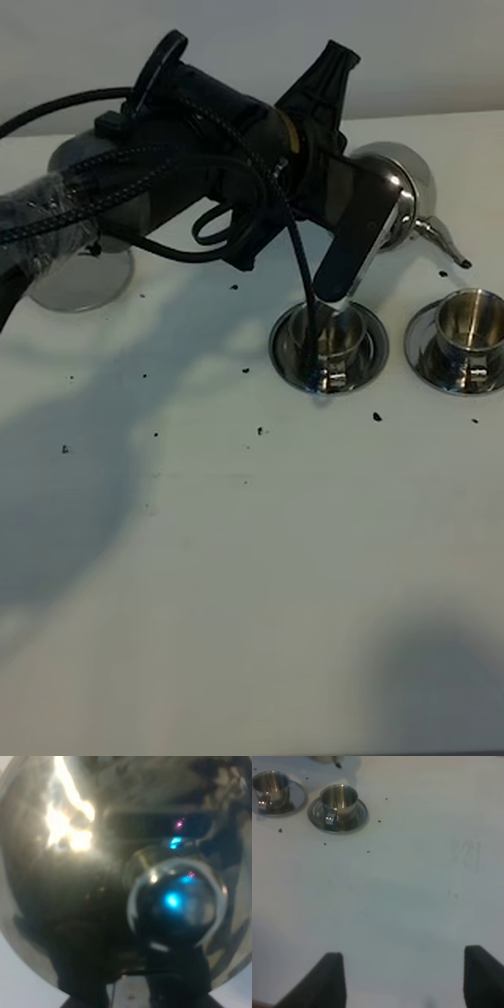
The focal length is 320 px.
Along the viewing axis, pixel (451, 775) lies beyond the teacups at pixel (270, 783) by 11 cm.
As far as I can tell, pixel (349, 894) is 45 cm from the camera.
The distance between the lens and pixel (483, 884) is 48 cm.
